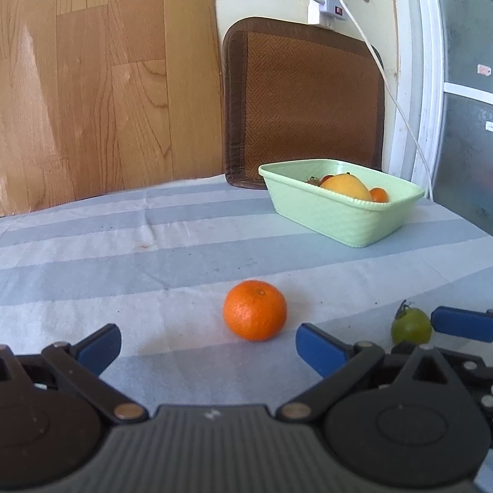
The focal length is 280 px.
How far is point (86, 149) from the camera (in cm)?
41.5
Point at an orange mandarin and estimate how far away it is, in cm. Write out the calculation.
Position in the image: (255, 310)
Endpoints: (222, 310), (287, 310)
Apparent size = 287 − 222 = 65 px
Real size ≈ 3.8 cm
Depth = focal length × real size ÷ apparent size = 280 × 3.8 ÷ 65 = 16.4 cm
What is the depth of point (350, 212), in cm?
23.3
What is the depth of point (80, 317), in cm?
18.4
